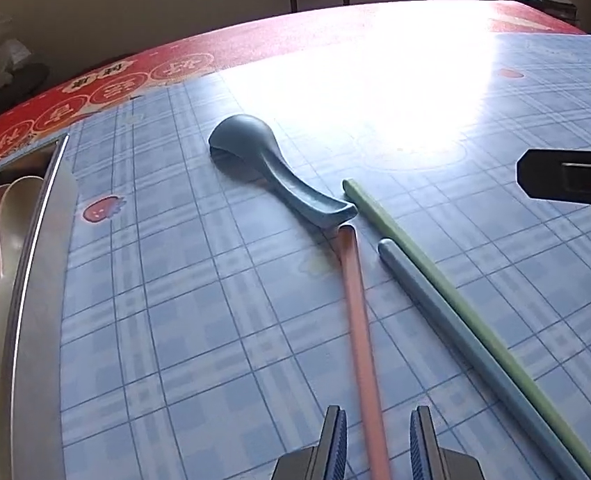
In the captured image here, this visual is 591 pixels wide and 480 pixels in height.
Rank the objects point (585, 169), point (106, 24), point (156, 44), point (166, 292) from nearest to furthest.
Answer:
point (585, 169)
point (166, 292)
point (106, 24)
point (156, 44)

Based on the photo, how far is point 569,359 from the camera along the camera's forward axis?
0.428ft

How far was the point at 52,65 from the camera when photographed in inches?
40.77

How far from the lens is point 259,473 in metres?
0.120

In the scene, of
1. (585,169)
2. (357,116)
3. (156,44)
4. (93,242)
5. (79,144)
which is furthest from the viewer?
(156,44)

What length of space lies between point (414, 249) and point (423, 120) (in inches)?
5.37

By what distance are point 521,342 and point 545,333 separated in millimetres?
12

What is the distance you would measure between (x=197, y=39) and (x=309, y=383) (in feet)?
1.700

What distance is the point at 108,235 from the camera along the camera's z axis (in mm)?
223

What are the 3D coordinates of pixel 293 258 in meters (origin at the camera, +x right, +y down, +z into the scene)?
(-0.001, 0.008, 0.188)

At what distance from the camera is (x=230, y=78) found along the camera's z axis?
1.230 ft

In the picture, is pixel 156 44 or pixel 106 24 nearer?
pixel 106 24

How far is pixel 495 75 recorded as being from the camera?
1.111ft

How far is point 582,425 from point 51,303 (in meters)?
0.222

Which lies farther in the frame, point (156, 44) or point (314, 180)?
point (156, 44)

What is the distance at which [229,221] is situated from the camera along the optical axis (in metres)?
0.214

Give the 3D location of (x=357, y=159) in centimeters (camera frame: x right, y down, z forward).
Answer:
(3.4, -4.7, 24.2)

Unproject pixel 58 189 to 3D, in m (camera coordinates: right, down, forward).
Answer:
(-0.137, -0.033, 0.219)

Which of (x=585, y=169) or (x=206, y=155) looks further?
(x=206, y=155)

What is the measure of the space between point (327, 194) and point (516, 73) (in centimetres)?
25.9

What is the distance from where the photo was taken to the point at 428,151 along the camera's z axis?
243 mm

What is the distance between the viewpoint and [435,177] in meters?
0.222

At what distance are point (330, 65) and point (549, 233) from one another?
0.262 metres
